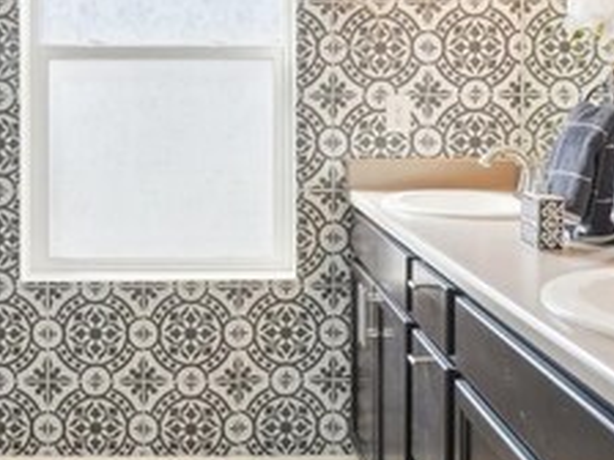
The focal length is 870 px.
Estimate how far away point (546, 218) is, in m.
1.70
